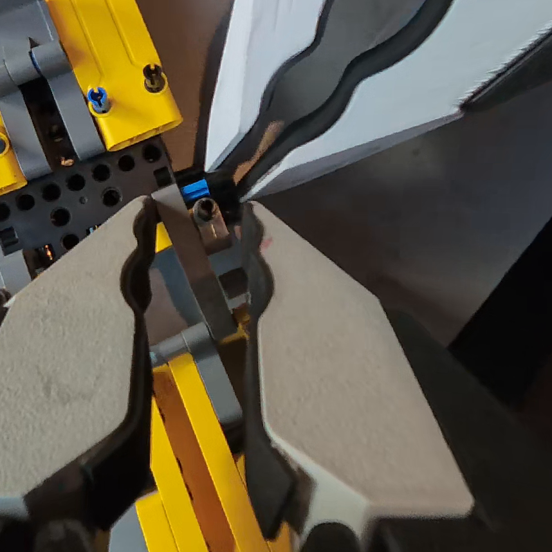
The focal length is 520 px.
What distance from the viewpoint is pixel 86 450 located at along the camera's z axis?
0.220ft

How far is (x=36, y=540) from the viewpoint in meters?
0.057

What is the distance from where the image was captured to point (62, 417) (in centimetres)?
7.1

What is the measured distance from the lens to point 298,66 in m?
0.183

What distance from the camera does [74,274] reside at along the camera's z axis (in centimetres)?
9.8

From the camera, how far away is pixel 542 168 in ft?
0.647

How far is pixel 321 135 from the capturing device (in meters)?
0.134
